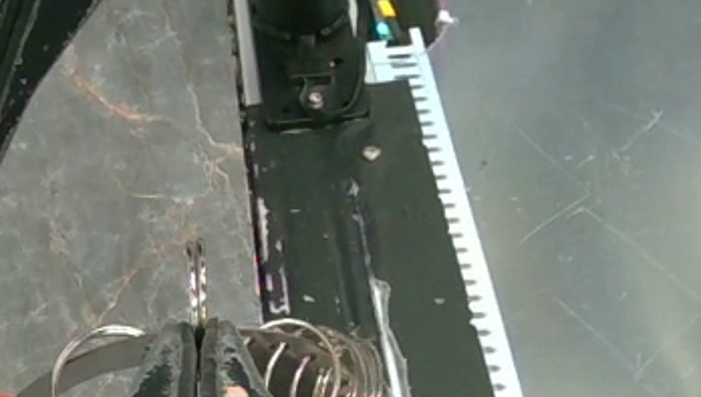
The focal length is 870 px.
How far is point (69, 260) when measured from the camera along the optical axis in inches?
19.91

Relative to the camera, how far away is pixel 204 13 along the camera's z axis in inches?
25.12

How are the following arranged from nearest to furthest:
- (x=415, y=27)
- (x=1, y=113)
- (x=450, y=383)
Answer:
(x=1, y=113)
(x=450, y=383)
(x=415, y=27)

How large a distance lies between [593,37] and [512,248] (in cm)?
19.1

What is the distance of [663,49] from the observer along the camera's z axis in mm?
634

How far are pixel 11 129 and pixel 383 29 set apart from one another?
0.464 metres

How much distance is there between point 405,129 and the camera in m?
0.579

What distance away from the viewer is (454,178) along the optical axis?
1.834ft

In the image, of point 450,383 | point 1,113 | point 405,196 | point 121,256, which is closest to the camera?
point 1,113

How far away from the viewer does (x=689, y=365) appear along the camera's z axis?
49.5cm

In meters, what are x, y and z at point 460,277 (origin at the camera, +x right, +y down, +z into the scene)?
(0.060, 0.046, 0.515)

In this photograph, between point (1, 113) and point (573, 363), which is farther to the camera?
point (573, 363)

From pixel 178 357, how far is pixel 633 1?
0.609m

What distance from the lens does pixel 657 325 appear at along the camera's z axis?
50.8 cm

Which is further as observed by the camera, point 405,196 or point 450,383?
point 405,196

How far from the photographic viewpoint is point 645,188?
56.4 centimetres

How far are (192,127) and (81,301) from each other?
0.472ft

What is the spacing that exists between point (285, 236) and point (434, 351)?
0.112m

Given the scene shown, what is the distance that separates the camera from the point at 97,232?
1.703ft

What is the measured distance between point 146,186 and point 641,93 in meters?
0.329

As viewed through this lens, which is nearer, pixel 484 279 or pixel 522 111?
pixel 484 279

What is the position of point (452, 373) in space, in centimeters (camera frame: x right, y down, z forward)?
(5.2, 9.4, 47.9)

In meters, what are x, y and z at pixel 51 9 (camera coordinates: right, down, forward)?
(-0.064, -0.040, 0.180)
